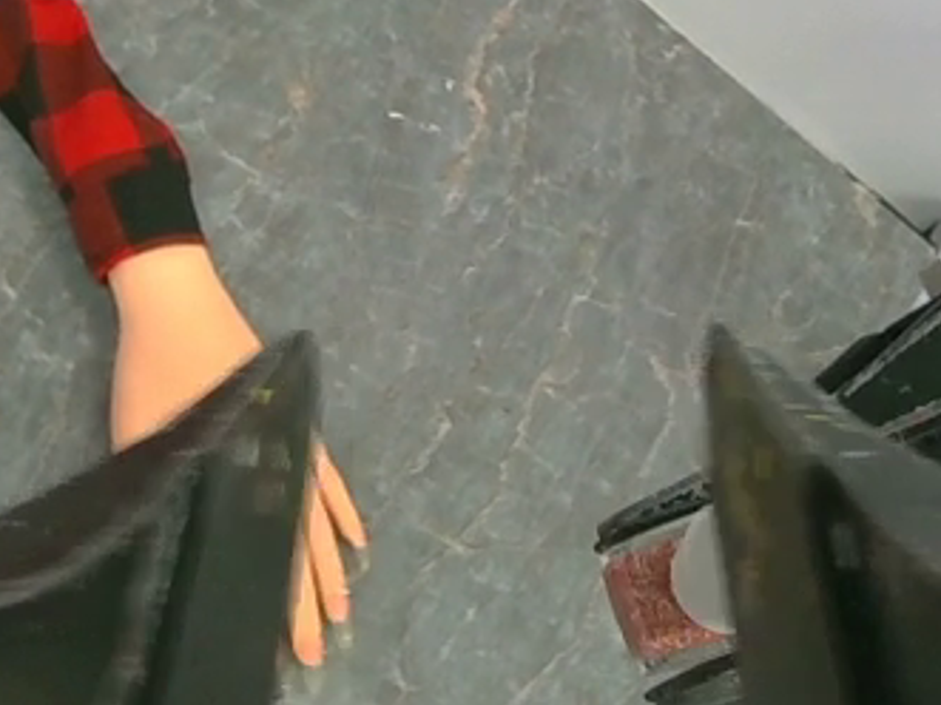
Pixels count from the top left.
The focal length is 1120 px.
**After mirroring the image top-to-bottom, on which side of the gripper, left or right, would the red-and-black plaid sleeve located at (55,89) sit?**
left

**To swap the red-and-black plaid sleeve located at (55,89) and the bottle located at (666,587), which way should someone at the camera slide the red-and-black plaid sleeve located at (55,89), left or right?**
right

**Is the bottle located at (666,587) closer to the right or left edge of the photo?**
right

**Flicking between left and right images of a stereo camera here, which would appear to jump more: the bottle located at (666,587) or the red-and-black plaid sleeve located at (55,89)?**
the bottle

**Would a stick that only spans the distance from the camera to the bottle located at (666,587) be long enough to touch the red-and-black plaid sleeve located at (55,89) from the camera?**
no

